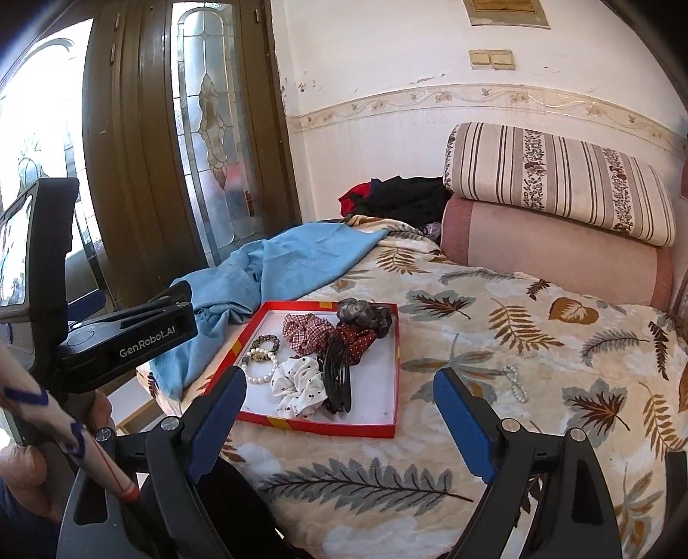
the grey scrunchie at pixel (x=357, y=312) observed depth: 411 millimeters
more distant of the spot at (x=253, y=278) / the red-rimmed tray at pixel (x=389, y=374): The spot at (x=253, y=278)
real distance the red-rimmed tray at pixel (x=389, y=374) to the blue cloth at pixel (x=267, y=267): 432 millimeters
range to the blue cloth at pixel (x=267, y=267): 658 millimeters
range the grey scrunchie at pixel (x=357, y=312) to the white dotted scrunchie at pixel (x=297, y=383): 148 millimeters
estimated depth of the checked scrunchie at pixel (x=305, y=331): 426 millimeters
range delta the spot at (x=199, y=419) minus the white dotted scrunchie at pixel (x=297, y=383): -249 millimeters
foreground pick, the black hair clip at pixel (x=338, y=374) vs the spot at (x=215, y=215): The black hair clip at pixel (x=338, y=374)
